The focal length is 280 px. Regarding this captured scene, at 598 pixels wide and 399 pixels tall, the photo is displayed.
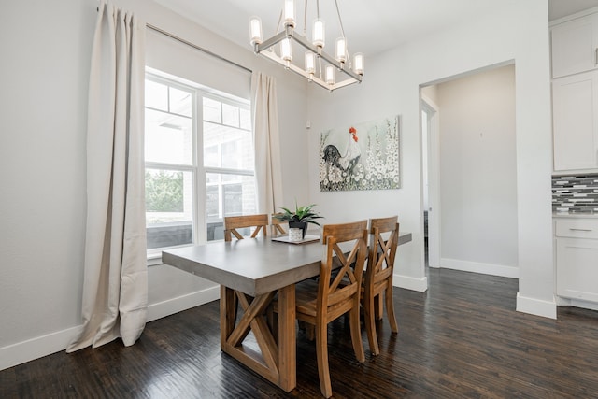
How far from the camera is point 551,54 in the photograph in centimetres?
277

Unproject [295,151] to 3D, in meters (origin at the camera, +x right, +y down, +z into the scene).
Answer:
(-0.05, -0.70, 4.12)

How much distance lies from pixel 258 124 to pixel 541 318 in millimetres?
3426

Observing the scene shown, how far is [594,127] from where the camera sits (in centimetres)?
254

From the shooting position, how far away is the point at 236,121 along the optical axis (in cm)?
349

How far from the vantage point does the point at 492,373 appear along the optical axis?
169 cm

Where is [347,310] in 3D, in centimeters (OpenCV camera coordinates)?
(31, 71, 178)

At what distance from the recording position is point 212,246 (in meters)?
2.03

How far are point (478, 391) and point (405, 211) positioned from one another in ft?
6.63

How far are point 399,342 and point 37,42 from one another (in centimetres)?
341

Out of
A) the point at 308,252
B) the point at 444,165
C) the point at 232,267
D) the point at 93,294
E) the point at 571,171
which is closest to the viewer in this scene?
the point at 232,267

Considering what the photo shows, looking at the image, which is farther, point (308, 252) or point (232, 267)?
point (308, 252)

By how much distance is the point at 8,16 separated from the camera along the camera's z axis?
1.88m

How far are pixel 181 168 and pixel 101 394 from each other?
196cm

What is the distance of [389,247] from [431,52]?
241cm

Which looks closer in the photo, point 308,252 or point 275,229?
point 308,252

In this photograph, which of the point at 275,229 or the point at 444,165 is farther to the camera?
the point at 444,165

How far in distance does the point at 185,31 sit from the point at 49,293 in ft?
8.53

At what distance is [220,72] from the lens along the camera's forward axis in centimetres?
316

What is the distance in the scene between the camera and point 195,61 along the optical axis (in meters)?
2.93

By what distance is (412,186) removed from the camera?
10.7 feet

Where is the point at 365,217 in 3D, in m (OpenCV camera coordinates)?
(0.89, 0.24, 3.70)

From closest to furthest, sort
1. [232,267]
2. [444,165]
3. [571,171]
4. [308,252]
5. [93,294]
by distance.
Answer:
[232,267], [308,252], [93,294], [571,171], [444,165]
